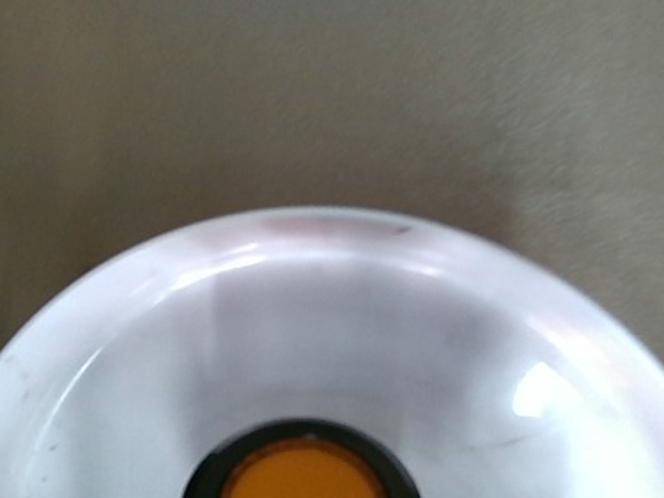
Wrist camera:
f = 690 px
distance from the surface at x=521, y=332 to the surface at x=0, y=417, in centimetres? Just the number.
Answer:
12.0
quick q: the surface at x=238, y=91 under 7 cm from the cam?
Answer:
No
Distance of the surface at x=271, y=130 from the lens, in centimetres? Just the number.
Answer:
16.0
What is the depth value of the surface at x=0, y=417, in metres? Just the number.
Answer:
0.157
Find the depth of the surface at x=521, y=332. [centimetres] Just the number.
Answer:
14.7
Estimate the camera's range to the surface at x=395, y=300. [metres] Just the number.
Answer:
0.151
